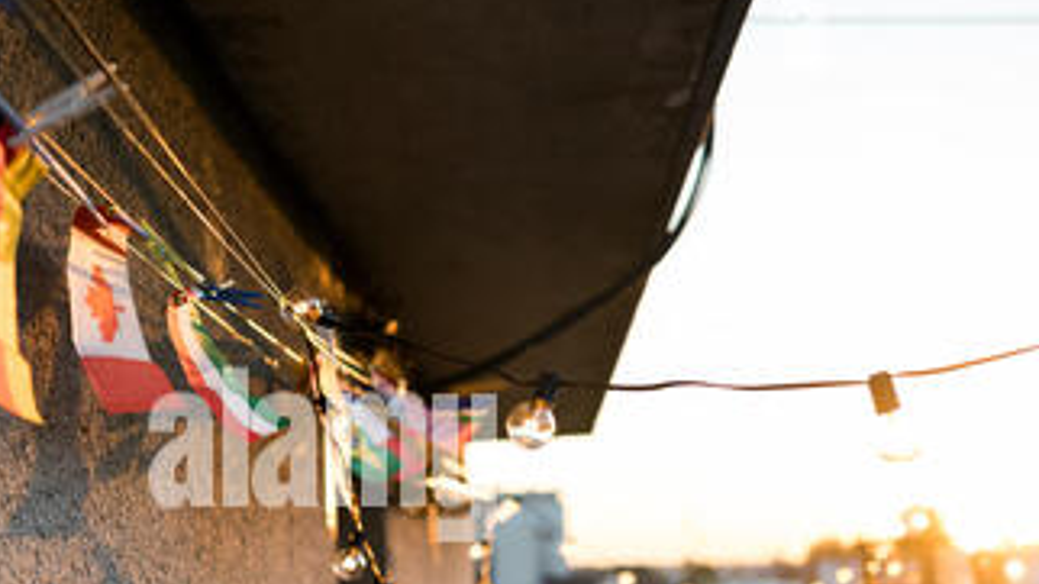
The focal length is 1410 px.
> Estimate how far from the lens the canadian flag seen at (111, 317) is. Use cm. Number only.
156
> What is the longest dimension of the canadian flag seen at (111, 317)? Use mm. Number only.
230
